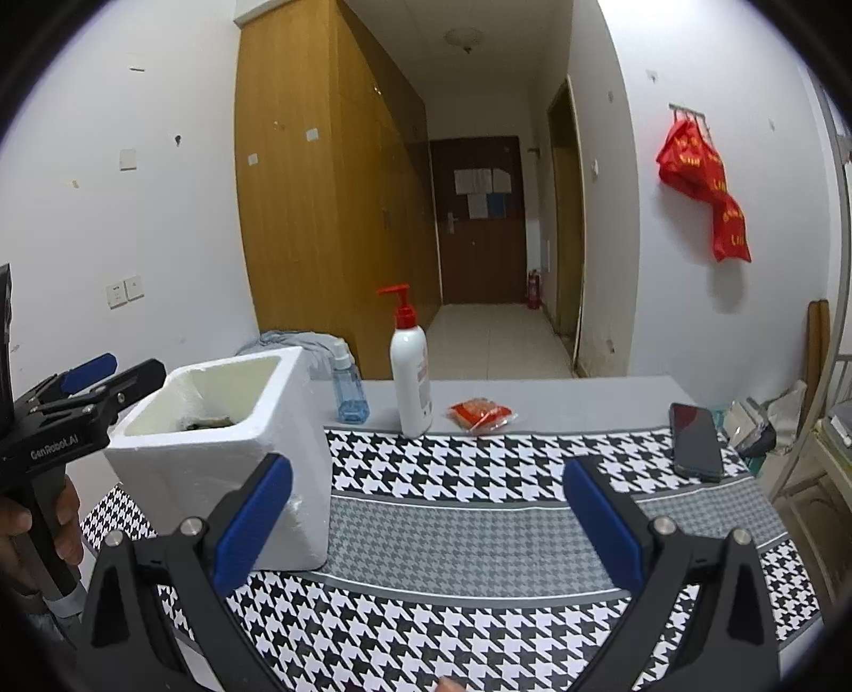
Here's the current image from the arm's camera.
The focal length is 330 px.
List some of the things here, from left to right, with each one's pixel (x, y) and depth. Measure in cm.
1. white foam box: [195, 441]; 18.1 cm
2. grey cloth: [318, 346]; 145.2 cm
3. wooden wardrobe: [333, 172]; 124.2 cm
4. clear blue spray bottle: [353, 408]; 47.9 cm
5. white pump bottle: [408, 350]; 39.4 cm
6. red snack packet: [476, 415]; 43.8 cm
7. brown door: [478, 181]; 333.9 cm
8. red fire extinguisher: [534, 289]; 356.9 cm
9. black smartphone: [696, 451]; 30.3 cm

